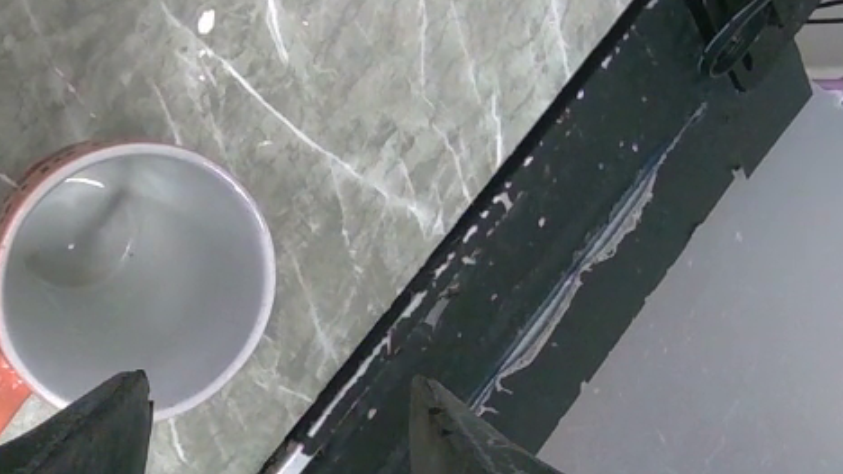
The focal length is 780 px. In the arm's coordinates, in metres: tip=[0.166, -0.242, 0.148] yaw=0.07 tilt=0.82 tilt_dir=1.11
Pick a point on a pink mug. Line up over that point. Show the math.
Pink mug: at (134, 251)
Going straight down, the gripper lands at: (107, 284)
Offset right in the image ≈ 0.009 m
Offset up in the image ≈ 0.010 m
Image right, in the arm's axes = (cos(yaw), sin(yaw)) = (cos(0.07), sin(0.07)) = (0.998, 0.070)
Image up, in the arm's axes = (-sin(yaw), cos(yaw)) = (-0.070, 0.998)
Move = offset right · image right + offset up · image up = 0.009 · (0.998, 0.070) + 0.010 · (-0.070, 0.998) = (0.008, 0.011) m
Target = tip + move = (0.166, -0.242) + (0.008, 0.011) = (0.174, -0.231) m
Distance to move = √(0.008² + 0.011²) = 0.014 m
Lined up before the move (within 0.02 m)? 0.014 < 0.02, so yes
